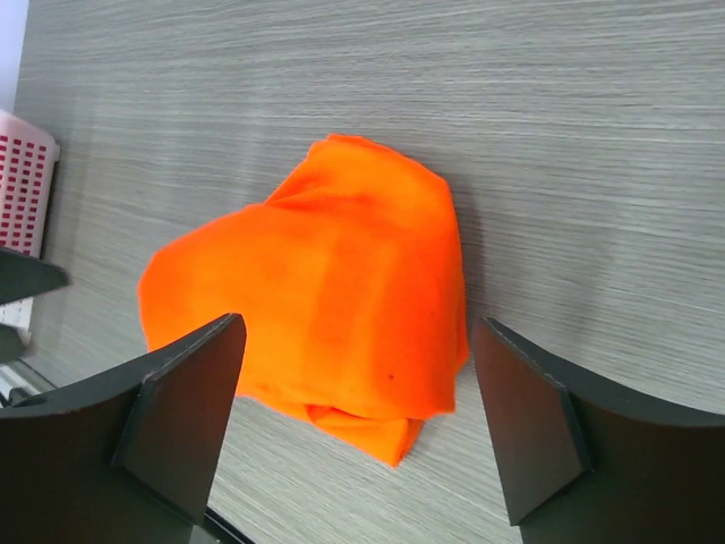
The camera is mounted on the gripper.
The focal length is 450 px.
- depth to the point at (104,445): 70 mm
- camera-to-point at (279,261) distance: 250 mm
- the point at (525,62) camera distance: 252 mm
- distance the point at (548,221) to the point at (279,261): 150 mm
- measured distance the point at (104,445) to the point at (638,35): 278 mm
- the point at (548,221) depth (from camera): 241 mm
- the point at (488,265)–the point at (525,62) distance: 118 mm
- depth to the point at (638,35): 223 mm
